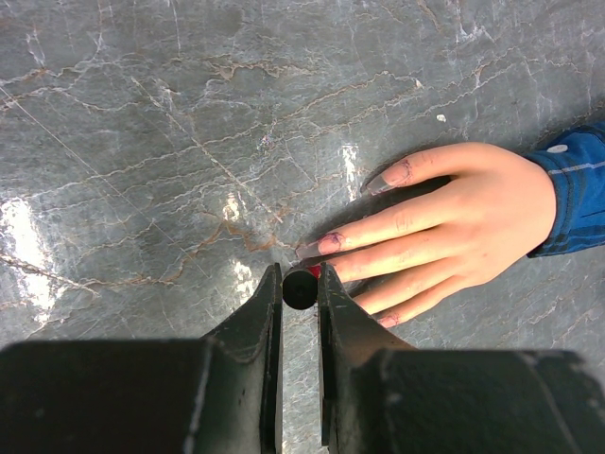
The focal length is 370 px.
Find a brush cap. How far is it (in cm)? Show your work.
Pixel: (300, 290)
Endpoints: (300, 269), (300, 309)
Span in pixels = 309 - 269 = 40 px
Actual span ≈ 1.7 cm
Depth = focal length × actual span / span in pixels = 370 × 1.7 / 40 = 15.7 cm
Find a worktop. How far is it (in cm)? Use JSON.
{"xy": [143, 142], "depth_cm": 15.5}
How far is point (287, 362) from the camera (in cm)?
20.6
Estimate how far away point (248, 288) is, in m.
0.188
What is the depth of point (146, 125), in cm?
15.5
